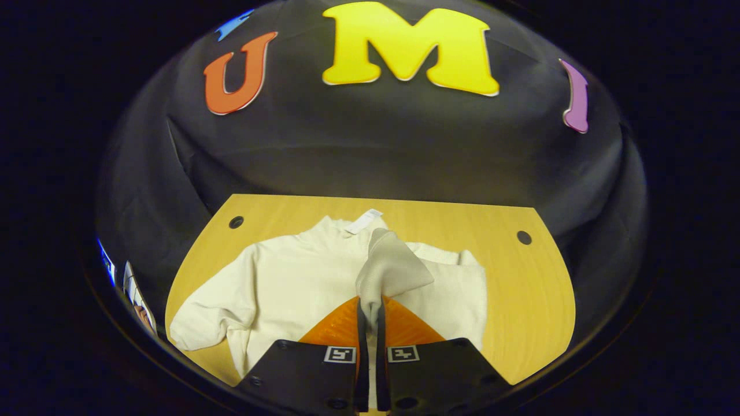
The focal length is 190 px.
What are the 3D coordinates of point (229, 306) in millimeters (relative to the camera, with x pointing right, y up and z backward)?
(-298, -224, -252)

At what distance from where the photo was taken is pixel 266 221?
468 millimetres

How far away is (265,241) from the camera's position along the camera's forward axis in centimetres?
39.9

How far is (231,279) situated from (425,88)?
2.078 feet

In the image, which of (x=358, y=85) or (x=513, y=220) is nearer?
(x=358, y=85)

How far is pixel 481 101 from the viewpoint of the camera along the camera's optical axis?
277 millimetres

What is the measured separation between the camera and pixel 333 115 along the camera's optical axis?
35.1 cm

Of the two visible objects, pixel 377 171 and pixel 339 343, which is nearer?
pixel 339 343

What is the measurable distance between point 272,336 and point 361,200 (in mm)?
450

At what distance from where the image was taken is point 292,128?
382mm

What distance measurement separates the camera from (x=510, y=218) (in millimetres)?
457

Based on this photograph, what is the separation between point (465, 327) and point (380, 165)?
1.455ft

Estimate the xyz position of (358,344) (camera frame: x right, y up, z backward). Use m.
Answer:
(-0.007, -0.078, -0.073)

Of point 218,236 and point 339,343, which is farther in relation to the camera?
point 218,236

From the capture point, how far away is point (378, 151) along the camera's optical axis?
16.51 inches

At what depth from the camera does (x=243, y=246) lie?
0.397 m

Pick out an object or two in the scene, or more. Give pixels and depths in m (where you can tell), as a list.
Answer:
- white neck label (364,221): 0.452 m
- cream long-sleeved garment (288,283): 0.319 m
- light wood-grain tabletop (520,300)

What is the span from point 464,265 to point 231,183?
2.585 ft
